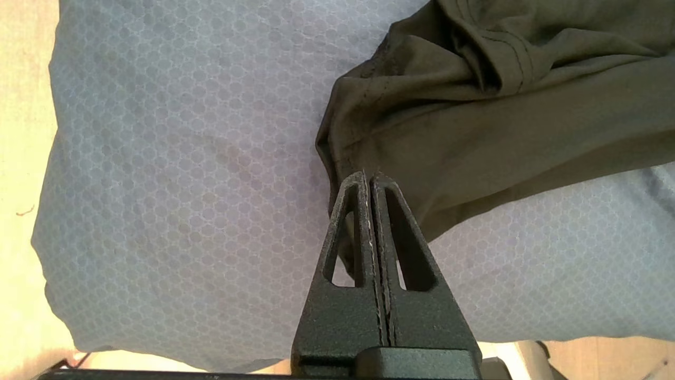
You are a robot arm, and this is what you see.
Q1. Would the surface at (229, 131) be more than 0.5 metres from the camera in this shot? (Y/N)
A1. N

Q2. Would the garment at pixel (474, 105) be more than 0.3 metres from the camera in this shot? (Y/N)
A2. N

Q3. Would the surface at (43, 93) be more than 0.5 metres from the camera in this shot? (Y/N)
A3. Y

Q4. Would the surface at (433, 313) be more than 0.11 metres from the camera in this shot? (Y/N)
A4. N

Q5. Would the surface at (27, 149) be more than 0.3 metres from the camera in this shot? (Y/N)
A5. Y

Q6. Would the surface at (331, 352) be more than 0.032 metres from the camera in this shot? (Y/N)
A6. Y

